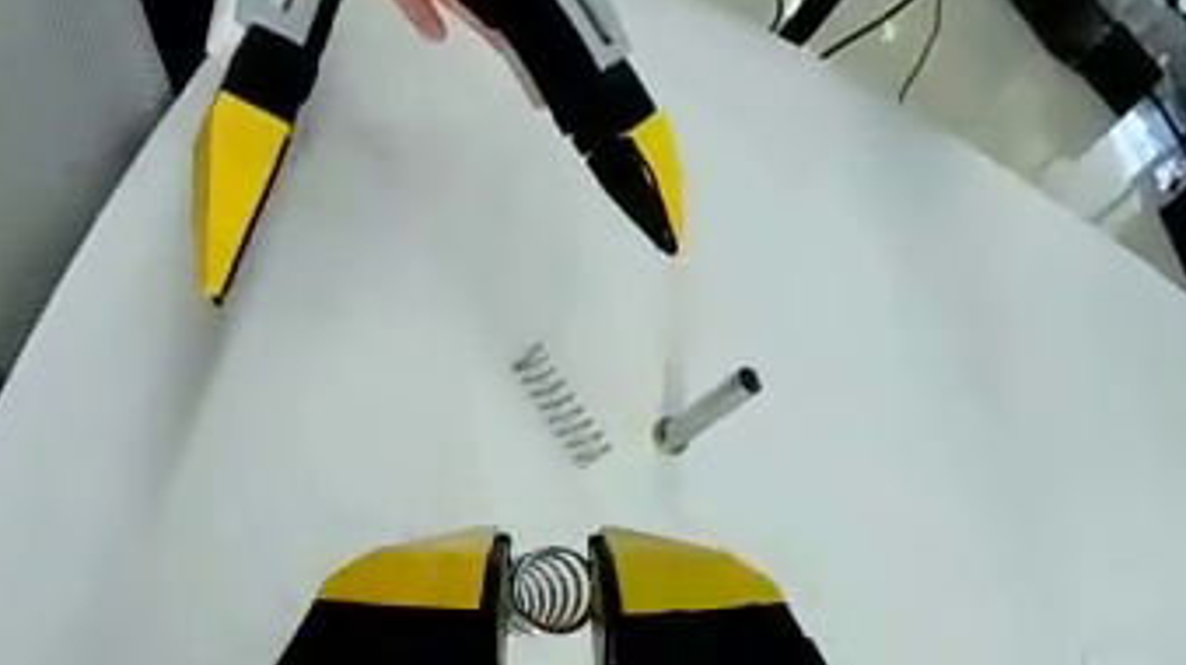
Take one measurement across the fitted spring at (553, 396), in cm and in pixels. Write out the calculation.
Actual size ≈ 5.3 cm
Edges: (524, 353), (597, 460)
Size in pixels = sqrt((597 - 524)^2 + (460 - 353)^2) = 130 px
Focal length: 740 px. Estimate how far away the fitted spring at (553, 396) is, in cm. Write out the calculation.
Distance from the camera = focal length * actual size / size in pixels = 740 * 5.3 / 130 = 30.2 cm
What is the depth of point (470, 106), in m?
0.385
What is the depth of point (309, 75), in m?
0.188
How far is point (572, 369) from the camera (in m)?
0.310
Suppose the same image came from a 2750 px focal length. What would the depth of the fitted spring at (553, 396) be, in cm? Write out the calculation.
Distance from the camera = focal length * actual size / size in pixels = 2750 * 5.3 / 130 = 112.1 cm
